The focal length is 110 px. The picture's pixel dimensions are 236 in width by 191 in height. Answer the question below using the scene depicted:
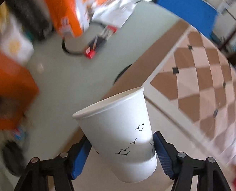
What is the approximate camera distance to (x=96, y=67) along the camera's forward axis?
215mm

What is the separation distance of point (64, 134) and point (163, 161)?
0.178m

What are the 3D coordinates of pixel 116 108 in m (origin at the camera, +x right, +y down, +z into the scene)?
(-0.001, 0.009, 0.074)

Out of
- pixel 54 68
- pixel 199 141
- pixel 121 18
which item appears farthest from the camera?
pixel 121 18

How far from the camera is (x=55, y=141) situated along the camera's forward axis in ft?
0.587

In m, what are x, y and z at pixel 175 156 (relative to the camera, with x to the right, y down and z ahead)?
(0.045, 0.047, 0.067)

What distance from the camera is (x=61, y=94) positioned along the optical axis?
0.664 ft

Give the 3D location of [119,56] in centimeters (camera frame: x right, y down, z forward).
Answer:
(0.3, -8.2, 22.0)

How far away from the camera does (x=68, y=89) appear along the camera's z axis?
204 mm

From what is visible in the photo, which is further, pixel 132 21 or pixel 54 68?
pixel 132 21

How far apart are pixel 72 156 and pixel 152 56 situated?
230mm

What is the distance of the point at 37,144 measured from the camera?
0.575 feet

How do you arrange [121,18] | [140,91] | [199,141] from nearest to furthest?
[140,91]
[199,141]
[121,18]

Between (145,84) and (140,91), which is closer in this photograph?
(140,91)

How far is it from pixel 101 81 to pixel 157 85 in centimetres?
10.8

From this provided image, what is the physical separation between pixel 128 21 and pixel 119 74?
16.4cm

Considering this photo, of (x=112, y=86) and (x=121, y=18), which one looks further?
(x=121, y=18)

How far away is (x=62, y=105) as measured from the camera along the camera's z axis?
19.7 cm

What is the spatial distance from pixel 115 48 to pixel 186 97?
185 mm

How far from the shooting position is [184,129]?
0.181m

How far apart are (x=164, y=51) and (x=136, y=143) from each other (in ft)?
0.724

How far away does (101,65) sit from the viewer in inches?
8.50

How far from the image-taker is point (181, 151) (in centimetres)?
17.0
